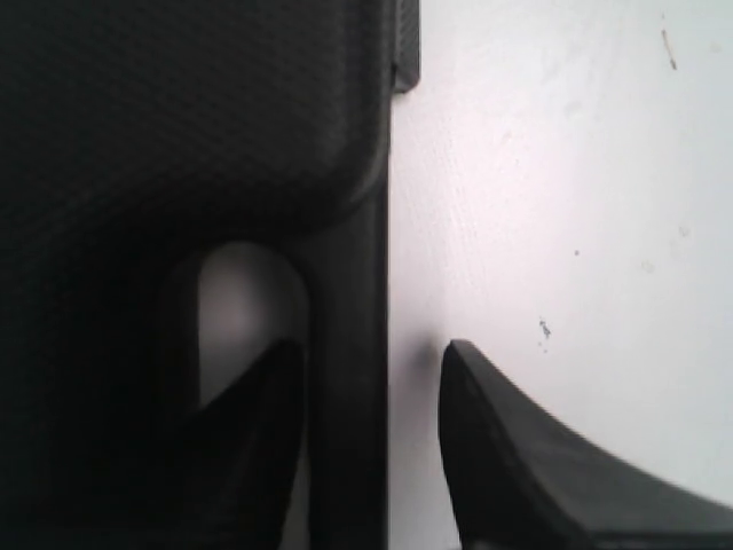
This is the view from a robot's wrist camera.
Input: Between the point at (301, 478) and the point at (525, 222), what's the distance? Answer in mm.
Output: About 78 millimetres.
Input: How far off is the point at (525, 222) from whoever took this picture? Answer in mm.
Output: About 140 millimetres.
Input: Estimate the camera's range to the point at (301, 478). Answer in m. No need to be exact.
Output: About 0.11 metres.
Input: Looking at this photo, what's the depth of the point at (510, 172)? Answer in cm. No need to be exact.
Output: About 14 centimetres.
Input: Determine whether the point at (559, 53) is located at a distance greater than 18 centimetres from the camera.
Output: No.
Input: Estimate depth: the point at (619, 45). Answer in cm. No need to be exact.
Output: About 14 centimetres.
